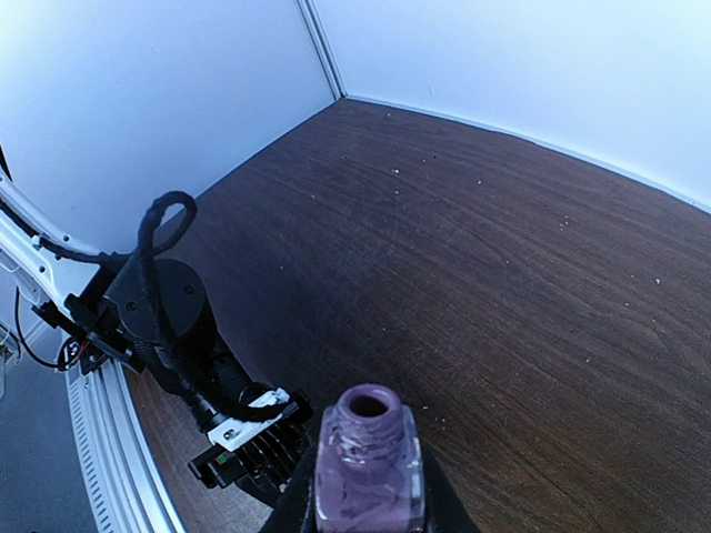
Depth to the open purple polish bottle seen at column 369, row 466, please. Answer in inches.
2.7
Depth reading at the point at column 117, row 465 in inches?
14.3
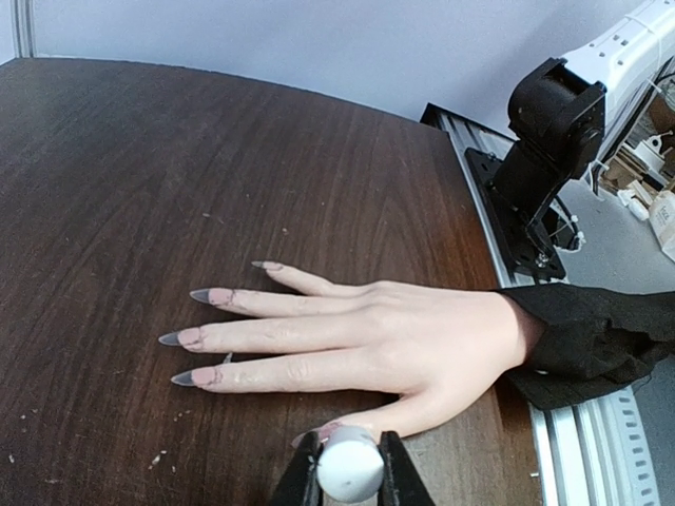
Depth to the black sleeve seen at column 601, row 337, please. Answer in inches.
7.7
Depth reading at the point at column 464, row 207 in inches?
12.8
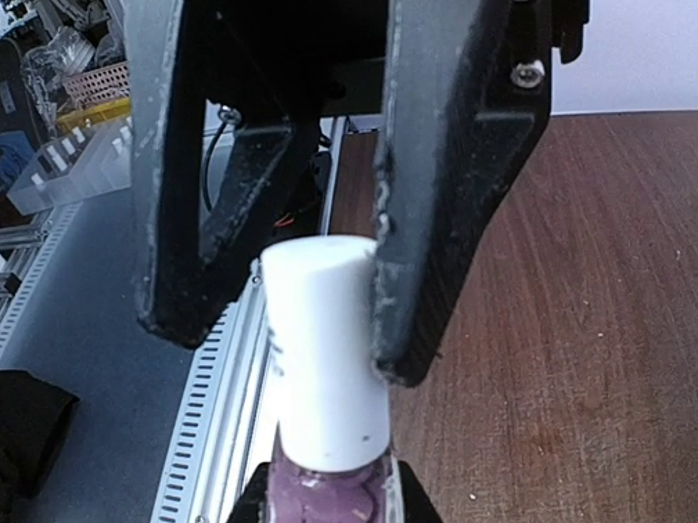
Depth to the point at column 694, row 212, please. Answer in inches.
18.4
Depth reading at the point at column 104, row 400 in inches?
18.2
